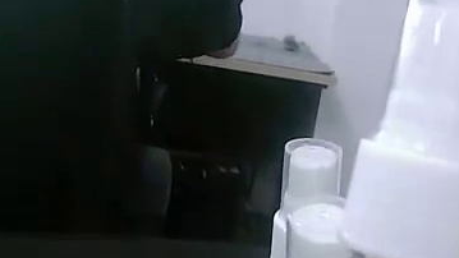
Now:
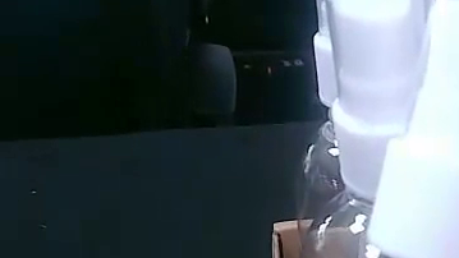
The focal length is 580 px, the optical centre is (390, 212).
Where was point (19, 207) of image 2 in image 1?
out of view
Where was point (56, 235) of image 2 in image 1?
out of view
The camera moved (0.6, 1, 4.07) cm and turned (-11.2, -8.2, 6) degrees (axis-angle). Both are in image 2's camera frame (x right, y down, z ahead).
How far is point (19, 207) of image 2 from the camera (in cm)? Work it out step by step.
In image 1: out of view, so can't triangulate
Depth by eye ≈ 36.2 cm
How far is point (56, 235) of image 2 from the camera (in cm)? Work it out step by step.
In image 1: out of view, so can't triangulate
Depth by eye ≈ 33.9 cm
